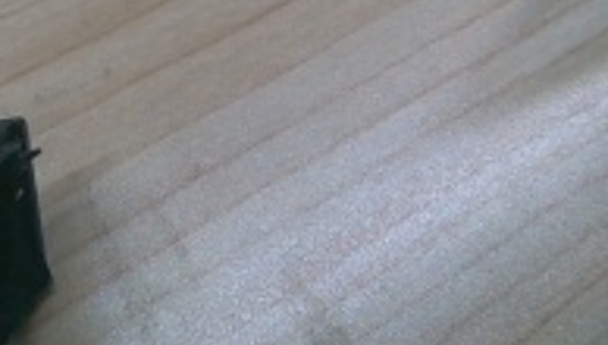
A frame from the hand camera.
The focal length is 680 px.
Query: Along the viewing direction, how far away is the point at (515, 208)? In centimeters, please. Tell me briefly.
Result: Measured from the camera, the point at (515, 208) is 10.3 cm away.
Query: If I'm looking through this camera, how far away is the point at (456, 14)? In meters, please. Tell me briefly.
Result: Measured from the camera, the point at (456, 14) is 0.115 m away.
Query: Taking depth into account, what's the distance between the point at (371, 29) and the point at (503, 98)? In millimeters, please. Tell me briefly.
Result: The distance from the point at (371, 29) to the point at (503, 98) is 25 mm.
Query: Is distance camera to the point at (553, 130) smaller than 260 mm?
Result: yes
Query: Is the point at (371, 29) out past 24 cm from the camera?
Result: no
